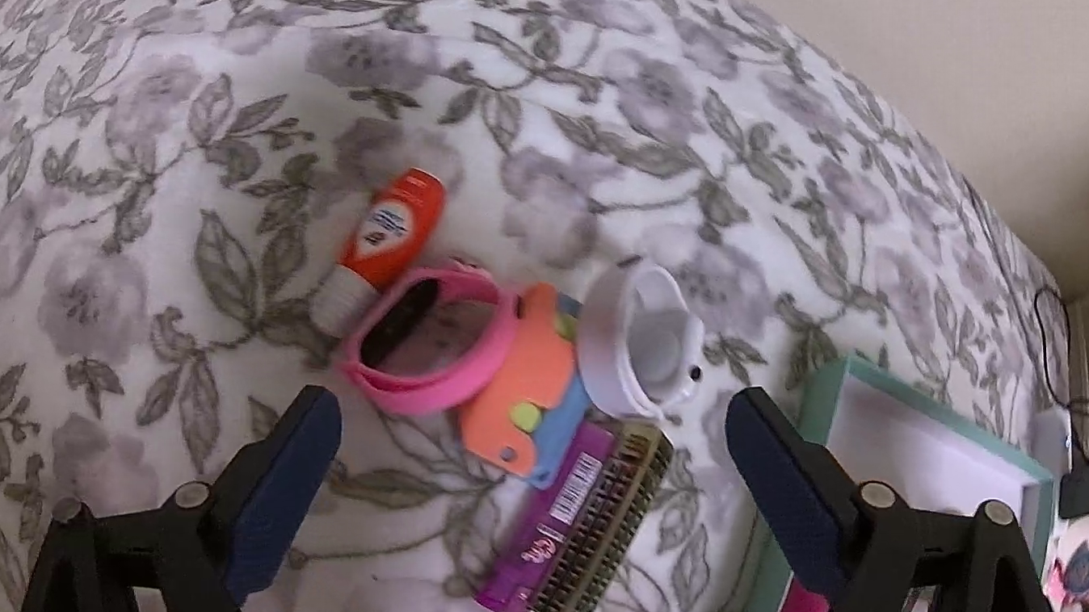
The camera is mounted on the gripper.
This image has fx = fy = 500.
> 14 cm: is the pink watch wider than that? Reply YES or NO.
NO.
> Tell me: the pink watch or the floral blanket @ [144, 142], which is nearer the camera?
pink watch
